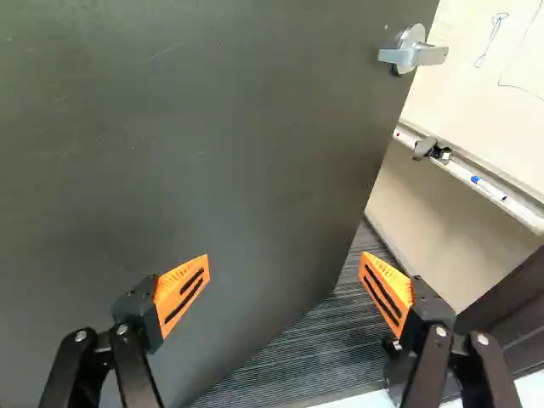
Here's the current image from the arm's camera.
From where the picture was taken, the spot at <249, 303> is about 22.4 inches away.
From the spot at <78, 102> to the spot at <427, 212> it is 49.0 inches.
Relative to the camera, the spot at <427, 212> sits at a depth of 39.5 inches.
Judging by eye, the spot at <134, 51> is 6.9 inches from the camera.
Comparing the spot at <399, 327> and the spot at <315, 40>, the more distant object is the spot at <315, 40>.
The actual distance between the spot at <315, 40> and the spot at <249, 303> is close to 23.2 inches.
The spot at <78, 102> sits 6.7 inches from the camera.
Judging by eye, the spot at <213, 323> is 20.3 inches from the camera.
